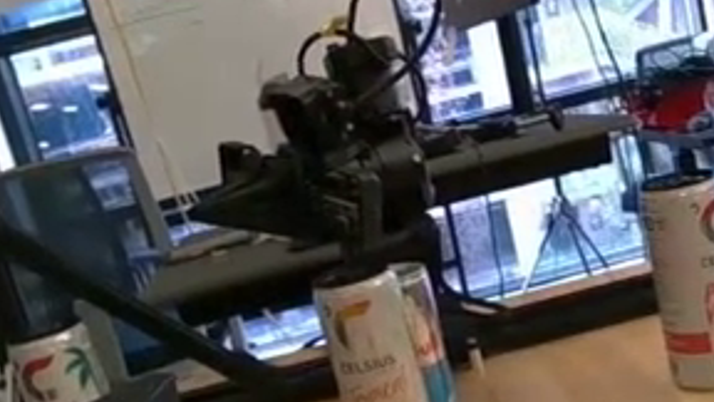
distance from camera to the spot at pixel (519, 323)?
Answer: 78.5 centimeters.
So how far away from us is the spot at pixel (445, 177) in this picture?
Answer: 118.3 centimeters.
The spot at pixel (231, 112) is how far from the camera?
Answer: 341.6 centimeters.
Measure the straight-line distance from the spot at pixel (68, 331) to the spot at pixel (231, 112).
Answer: 285.4 centimeters.
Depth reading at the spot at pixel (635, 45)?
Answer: 353.7 centimeters.
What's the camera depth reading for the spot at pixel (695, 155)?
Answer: 267.7 centimeters.
